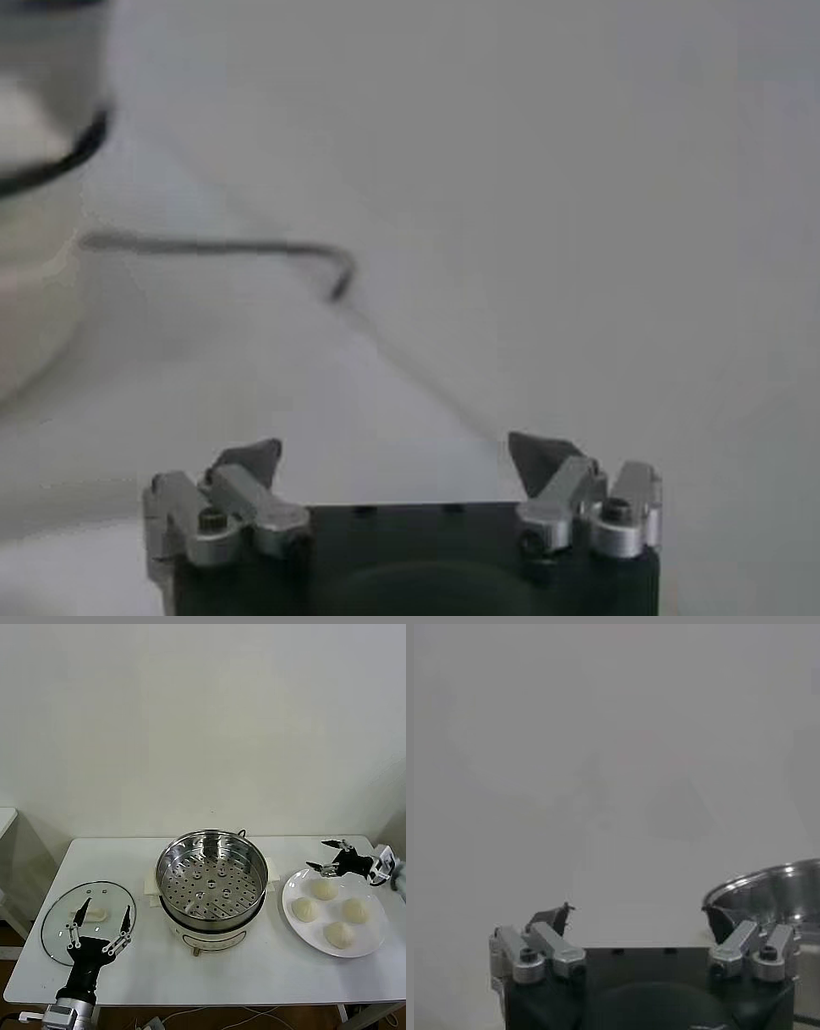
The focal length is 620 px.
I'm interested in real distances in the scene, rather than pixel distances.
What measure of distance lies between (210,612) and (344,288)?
1.390 ft

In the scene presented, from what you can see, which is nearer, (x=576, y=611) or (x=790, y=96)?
(x=576, y=611)

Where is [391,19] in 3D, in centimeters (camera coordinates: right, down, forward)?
(-1.3, -20.0, 43.3)

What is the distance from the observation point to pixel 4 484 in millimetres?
307

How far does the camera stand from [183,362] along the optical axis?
1.374ft

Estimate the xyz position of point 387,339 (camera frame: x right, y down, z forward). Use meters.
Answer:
(-0.019, 0.026, 0.518)

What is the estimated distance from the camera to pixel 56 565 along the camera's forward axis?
0.896 feet

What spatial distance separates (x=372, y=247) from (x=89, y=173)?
0.924 feet

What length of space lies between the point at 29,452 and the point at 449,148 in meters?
0.316

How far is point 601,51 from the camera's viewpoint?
1.123 feet

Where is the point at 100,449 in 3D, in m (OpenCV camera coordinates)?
(-0.176, 0.080, 0.343)

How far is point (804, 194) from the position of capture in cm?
29.9

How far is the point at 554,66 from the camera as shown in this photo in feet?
1.190

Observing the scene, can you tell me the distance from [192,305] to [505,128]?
0.860ft

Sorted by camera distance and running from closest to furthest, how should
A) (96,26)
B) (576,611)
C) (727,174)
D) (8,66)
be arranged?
1. (576,611)
2. (8,66)
3. (96,26)
4. (727,174)

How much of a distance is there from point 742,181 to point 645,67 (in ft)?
0.252

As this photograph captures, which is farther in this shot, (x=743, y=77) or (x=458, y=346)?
(x=458, y=346)

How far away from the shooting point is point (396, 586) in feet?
0.433

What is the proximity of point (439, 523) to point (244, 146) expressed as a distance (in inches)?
19.67

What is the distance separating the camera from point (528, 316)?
42.1cm

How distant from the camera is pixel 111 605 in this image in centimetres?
27.5

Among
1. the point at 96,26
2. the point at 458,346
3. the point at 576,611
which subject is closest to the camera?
the point at 576,611
